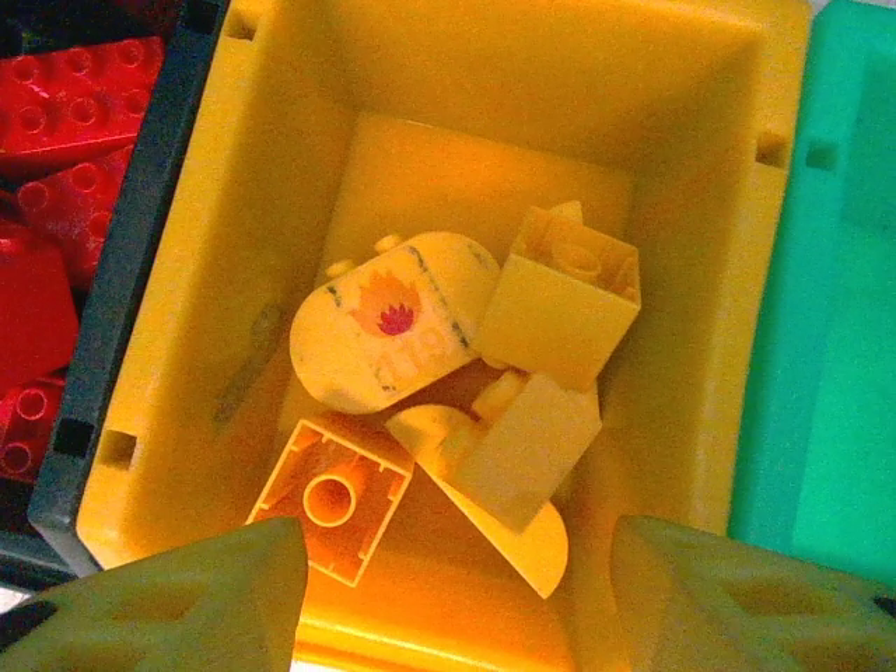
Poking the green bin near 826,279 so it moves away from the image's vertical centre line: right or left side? left
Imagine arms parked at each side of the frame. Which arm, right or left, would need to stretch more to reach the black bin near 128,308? right
